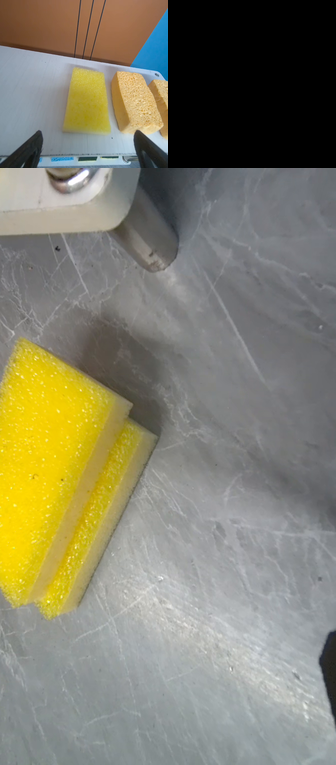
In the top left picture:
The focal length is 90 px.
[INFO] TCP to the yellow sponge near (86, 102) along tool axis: 0.061 metres
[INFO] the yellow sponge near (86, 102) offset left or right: 0.002 metres to the left
